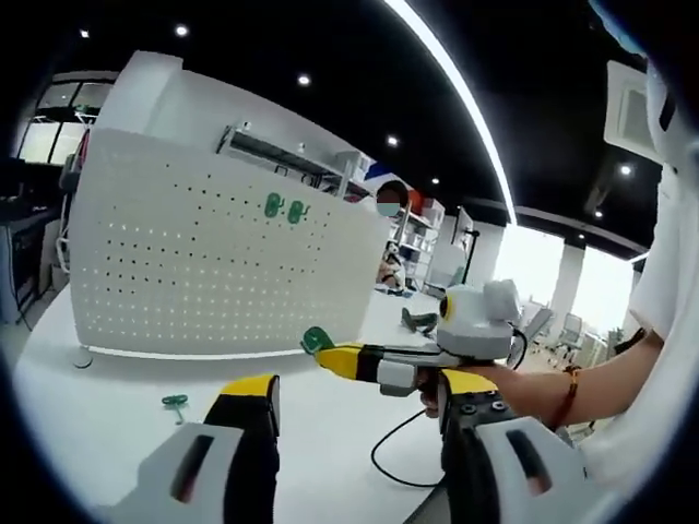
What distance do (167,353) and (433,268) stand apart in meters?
5.60

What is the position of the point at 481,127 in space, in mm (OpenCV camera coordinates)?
(1297, -1445, 1797)

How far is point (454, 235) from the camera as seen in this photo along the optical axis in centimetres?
193.1

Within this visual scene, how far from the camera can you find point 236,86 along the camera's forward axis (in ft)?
6.20

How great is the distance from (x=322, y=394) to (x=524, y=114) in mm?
3133

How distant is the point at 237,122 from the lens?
1644 mm

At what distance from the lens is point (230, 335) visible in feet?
1.28

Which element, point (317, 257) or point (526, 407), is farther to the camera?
point (317, 257)

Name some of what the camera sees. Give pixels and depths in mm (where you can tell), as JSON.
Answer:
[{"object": "white table", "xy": [120, 382]}, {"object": "black cable", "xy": [372, 455]}, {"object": "bracelet", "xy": [570, 395]}, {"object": "green hook assembly", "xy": [317, 341], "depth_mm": 215}, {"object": "white perforated mounting plate", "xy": [218, 269], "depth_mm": 346}]

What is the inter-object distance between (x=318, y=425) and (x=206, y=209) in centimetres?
38.8

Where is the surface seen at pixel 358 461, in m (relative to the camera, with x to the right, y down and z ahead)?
(0.005, 0.277, 0.243)

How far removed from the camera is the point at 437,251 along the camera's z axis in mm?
5509

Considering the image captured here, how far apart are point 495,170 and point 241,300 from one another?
11.206 ft

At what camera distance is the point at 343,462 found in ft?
0.77

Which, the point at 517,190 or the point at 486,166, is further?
the point at 517,190

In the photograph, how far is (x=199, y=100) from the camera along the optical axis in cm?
164.8

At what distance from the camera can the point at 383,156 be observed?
4026 millimetres

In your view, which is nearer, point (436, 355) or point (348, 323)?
point (436, 355)
